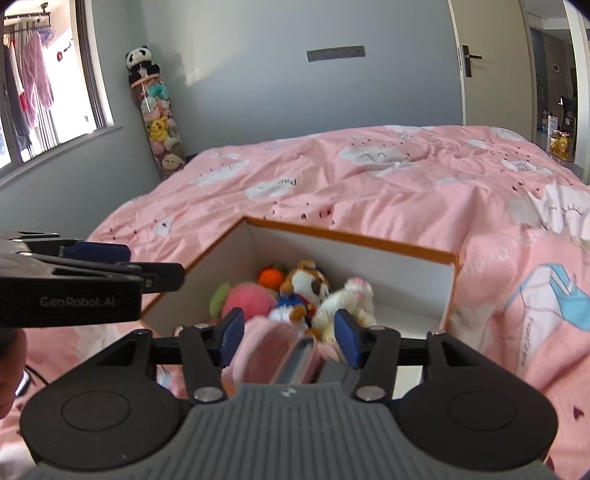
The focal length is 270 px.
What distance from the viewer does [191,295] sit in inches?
13.58

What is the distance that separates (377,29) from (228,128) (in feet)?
4.711

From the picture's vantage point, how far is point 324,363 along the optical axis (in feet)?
0.767

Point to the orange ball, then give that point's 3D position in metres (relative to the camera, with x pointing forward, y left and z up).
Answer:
[271, 277], at (0.396, 0.030, -0.041)

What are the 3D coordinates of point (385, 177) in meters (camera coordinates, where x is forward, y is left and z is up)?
(0.712, -0.255, 0.196)

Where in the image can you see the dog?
[306,288]

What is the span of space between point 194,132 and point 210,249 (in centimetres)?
215.4

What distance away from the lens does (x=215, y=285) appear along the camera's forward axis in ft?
1.241

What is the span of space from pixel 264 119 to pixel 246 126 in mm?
160

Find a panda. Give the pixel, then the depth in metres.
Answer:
[141,63], 1.623 metres

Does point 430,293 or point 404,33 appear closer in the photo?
point 430,293

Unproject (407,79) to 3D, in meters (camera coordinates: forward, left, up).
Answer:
(1.654, -0.863, 1.265)

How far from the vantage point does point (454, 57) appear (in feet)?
4.722

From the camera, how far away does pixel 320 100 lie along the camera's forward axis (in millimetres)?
1865

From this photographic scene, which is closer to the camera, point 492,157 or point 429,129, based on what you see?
point 492,157

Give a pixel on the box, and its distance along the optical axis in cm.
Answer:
(350, 240), 31.8 cm

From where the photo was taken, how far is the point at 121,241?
2.187 feet

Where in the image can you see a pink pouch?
(273,351)

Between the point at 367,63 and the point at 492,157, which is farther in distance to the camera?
the point at 367,63

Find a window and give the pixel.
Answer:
(37, 92)

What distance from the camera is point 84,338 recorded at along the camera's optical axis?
14.20 inches

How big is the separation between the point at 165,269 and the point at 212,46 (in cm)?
227.2

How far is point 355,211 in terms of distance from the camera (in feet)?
1.612
